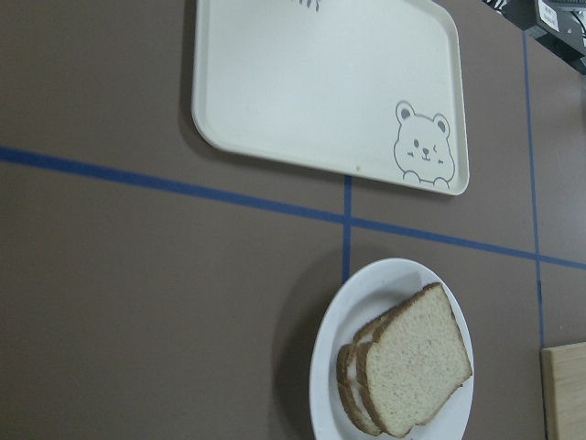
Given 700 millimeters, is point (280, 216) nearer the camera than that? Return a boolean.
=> true
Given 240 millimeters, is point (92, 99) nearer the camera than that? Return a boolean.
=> false
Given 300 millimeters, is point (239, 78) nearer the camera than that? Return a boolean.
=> false
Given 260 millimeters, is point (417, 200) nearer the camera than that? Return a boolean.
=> false
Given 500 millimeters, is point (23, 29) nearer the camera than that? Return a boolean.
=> true
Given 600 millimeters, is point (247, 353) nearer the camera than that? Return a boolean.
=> true
